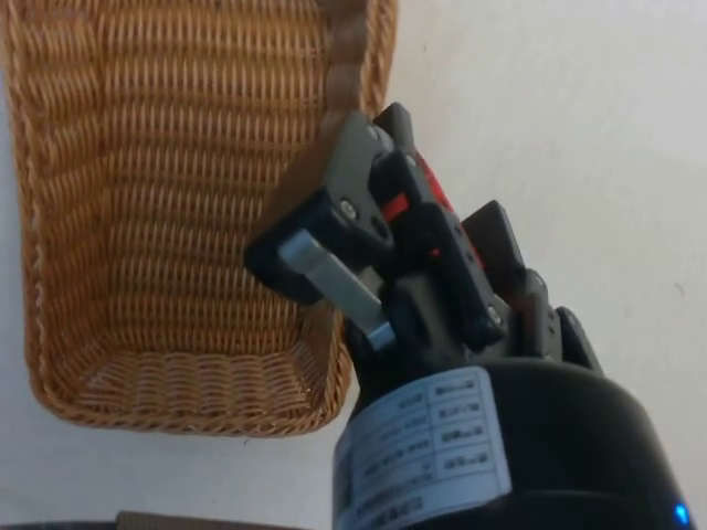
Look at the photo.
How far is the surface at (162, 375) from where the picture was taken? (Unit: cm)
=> 45.4 cm
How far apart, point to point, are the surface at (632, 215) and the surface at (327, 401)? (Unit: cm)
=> 24.1 cm
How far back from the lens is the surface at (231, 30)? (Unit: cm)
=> 37.7 cm
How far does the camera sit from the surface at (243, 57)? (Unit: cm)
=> 38.4 cm
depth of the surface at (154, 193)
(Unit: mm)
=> 414 mm
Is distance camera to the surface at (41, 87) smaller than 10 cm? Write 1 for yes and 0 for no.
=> 0
